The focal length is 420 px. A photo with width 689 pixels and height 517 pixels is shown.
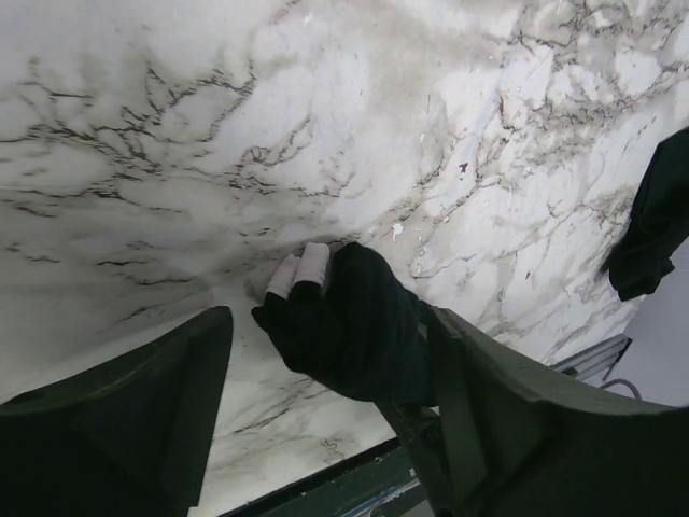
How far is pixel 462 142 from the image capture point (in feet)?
0.655

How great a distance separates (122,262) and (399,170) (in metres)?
0.114

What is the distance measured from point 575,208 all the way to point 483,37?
0.193m

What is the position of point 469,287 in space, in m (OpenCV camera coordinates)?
(0.080, 0.015, 0.277)

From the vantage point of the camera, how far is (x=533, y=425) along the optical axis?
7.0 centimetres

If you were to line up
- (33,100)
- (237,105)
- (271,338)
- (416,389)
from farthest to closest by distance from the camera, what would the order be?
(416,389) > (271,338) > (237,105) > (33,100)

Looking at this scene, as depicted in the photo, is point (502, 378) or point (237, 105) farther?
point (237, 105)

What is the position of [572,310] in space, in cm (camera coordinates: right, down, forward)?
(23.9, 5.0, 44.7)

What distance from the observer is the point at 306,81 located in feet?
0.448

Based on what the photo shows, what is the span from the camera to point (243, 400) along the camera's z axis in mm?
196

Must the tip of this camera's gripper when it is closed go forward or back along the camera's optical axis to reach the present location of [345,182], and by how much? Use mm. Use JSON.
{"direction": "forward", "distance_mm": 19}

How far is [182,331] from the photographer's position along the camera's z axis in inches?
4.50

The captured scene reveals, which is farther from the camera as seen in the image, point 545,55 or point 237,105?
point 545,55

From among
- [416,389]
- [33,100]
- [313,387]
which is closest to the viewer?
[33,100]

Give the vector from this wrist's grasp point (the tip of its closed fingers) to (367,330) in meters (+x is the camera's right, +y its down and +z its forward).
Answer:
(0.014, 0.006, 0.006)

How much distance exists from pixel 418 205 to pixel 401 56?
0.228 feet

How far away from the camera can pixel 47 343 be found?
12.7cm

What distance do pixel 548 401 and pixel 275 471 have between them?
216 mm

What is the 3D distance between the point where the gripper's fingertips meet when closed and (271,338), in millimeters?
22

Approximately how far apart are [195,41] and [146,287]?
0.251 feet

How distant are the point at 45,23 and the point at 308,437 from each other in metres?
0.225

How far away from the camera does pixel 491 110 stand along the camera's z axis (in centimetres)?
20.1

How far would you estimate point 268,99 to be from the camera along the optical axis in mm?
132

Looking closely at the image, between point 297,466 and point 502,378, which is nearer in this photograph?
point 502,378

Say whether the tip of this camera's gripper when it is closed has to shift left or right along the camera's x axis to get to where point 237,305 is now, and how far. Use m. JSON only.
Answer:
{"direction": "left", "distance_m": 0.037}

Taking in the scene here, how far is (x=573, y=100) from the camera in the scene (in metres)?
0.241

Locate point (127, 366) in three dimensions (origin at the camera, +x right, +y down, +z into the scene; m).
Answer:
(-0.047, 0.022, 0.089)
